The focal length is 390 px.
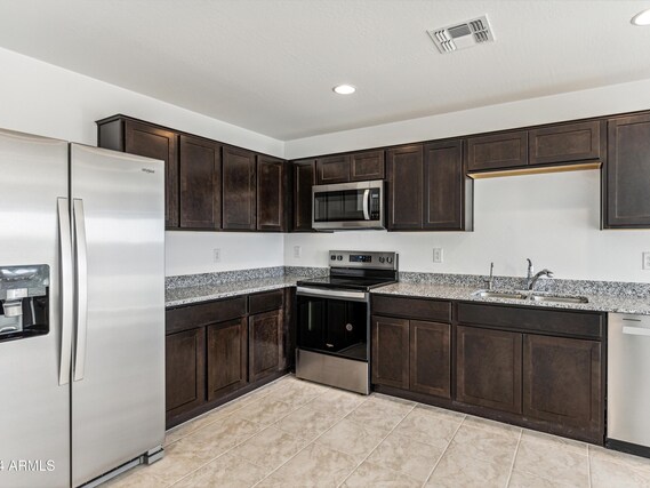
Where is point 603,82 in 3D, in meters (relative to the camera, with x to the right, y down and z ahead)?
(2.05, -1.19, 2.77)

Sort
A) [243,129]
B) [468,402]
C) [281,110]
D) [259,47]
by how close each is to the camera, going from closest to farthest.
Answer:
[259,47]
[468,402]
[281,110]
[243,129]

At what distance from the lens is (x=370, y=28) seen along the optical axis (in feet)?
6.85

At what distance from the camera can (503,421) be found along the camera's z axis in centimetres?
279

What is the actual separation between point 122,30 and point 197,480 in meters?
2.53

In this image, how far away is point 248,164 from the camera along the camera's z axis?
12.0 feet

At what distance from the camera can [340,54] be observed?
2390 millimetres

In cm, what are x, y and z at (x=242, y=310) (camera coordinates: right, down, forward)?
(-69, 56, 328)

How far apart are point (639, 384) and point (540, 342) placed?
1.88 ft

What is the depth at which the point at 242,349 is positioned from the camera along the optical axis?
3286 millimetres

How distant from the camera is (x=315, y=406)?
10.4ft

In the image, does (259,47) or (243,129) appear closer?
(259,47)

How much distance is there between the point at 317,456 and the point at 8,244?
2.02m

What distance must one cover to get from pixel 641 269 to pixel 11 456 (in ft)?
12.9

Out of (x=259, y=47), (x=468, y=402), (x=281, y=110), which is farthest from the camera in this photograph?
(x=281, y=110)

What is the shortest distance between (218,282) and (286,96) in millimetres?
1828

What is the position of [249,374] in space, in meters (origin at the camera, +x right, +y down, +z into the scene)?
(-0.65, 1.13, 3.36)

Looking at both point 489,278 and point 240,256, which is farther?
point 240,256

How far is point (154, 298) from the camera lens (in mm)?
2357

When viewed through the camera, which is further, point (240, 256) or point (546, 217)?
point (240, 256)

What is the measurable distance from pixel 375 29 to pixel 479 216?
1928 mm

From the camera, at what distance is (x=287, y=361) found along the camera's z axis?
3802mm

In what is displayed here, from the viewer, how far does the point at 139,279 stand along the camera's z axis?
2.28 meters
